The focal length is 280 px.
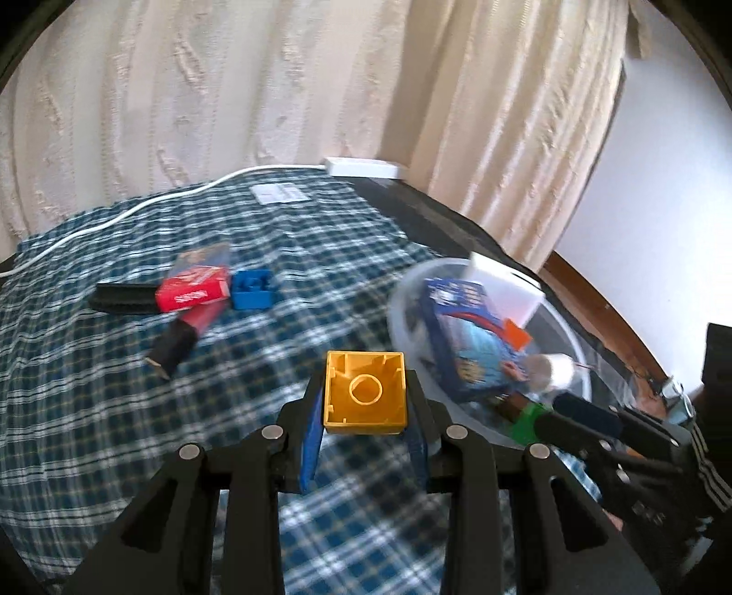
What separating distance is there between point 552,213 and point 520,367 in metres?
1.302

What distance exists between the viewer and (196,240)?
29.0 cm

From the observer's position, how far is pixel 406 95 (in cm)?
45.9

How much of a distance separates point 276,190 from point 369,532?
0.461m

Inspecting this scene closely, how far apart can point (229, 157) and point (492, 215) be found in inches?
30.18

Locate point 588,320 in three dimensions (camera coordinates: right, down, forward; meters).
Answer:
(1.950, 0.123, 1.810)

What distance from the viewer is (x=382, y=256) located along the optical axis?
336 millimetres

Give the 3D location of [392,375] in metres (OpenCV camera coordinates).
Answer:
(0.013, 0.029, 0.113)

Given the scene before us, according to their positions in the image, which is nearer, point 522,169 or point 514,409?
point 514,409

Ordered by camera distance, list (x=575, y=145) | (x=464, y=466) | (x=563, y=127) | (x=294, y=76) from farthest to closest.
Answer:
(x=575, y=145)
(x=563, y=127)
(x=294, y=76)
(x=464, y=466)

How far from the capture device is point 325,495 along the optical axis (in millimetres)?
143

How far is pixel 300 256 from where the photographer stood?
303 millimetres

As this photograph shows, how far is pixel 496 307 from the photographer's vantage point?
27.1cm

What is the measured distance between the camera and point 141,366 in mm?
169

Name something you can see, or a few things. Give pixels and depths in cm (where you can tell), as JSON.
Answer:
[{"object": "curtain", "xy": [229, 91], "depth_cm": 30.2}, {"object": "yellow brick", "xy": [365, 394], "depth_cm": 10.6}, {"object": "blue brick", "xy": [253, 290], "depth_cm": 22.9}, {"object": "cloth", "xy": [115, 389]}, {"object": "red box", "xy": [195, 288], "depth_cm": 18.8}]

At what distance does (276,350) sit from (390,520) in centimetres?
15.1

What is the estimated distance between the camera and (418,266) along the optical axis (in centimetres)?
28.0

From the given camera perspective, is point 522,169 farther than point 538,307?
Yes
